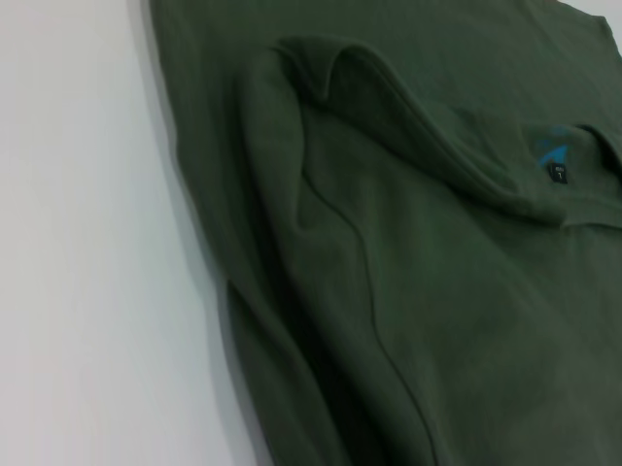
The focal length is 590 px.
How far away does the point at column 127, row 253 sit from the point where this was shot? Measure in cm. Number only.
20.9

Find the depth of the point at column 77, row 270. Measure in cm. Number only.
19.6

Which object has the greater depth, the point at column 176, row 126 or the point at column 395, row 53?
point at column 395, row 53

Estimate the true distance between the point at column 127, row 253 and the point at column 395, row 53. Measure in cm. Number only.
24.6

